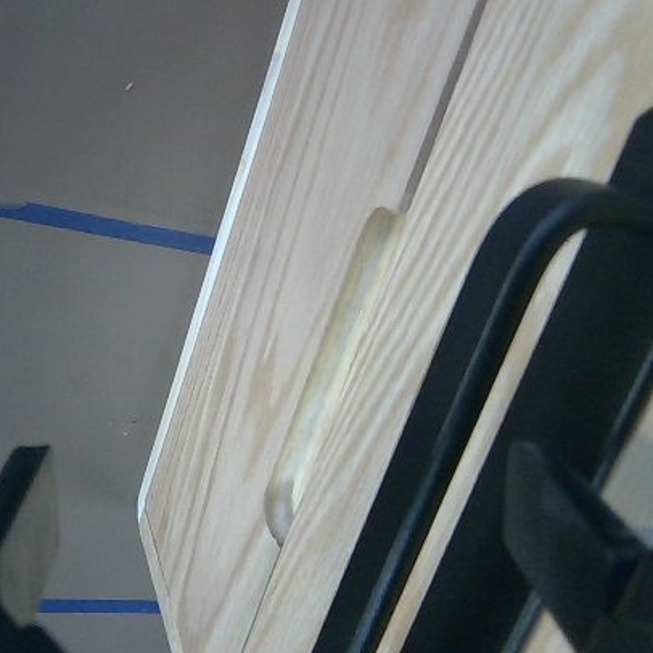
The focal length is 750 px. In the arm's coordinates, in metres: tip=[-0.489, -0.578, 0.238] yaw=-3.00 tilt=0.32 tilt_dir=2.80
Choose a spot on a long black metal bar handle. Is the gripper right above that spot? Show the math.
Long black metal bar handle: at (425, 431)
Going straight down, the gripper lands at: (123, 204)
Gap right in the image ≈ 0.025 m
Gap up in the image ≈ 0.014 m, ignoring height (the point only appears below the landing spot because of the viewpoint)
Image right, in the arm's axes = (cos(yaw), sin(yaw)) = (cos(-3.00), sin(-3.00)) = (-0.990, -0.141)
Image up, in the arm's axes = (-sin(yaw), cos(yaw)) = (0.141, -0.990)
Move = gap right · image right + gap up · image up = 0.025 · (-0.990, -0.141) + 0.014 · (0.141, -0.990) = (-0.023, -0.017) m
Target = tip + move = (-0.489, -0.578) + (-0.023, -0.017) = (-0.512, -0.595) m
Distance to move = √((-0.023)² + (-0.017)²) = 0.029 m
Lined up (within 0.02 m)? 0.029 ≥ 0.02, so no
